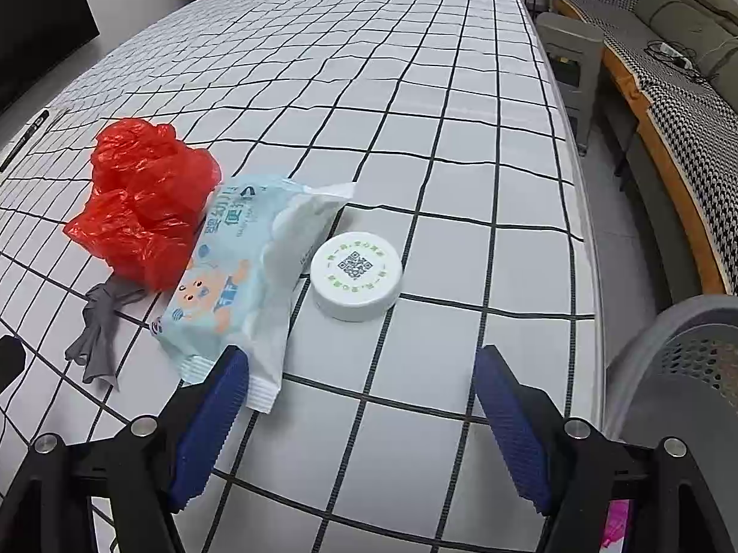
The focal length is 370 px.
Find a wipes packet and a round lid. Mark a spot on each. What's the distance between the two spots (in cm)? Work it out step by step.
Wipes packet: at (263, 226), depth ≈ 14.6 cm
Round lid: at (353, 271), depth ≈ 15.2 cm
Difference in the image plane ≈ 4.1 cm
Depth difference = 15.2 − 14.6 = 0.6 cm
Straight-line distance = √(difference in the image plane² + depth difference²) = √(4.1² + 0.6²) = 4.1 cm
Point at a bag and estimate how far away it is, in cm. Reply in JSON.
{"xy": [154, 185], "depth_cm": 13.9}
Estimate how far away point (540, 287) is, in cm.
14.8
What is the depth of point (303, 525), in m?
0.105
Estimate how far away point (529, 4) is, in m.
2.546
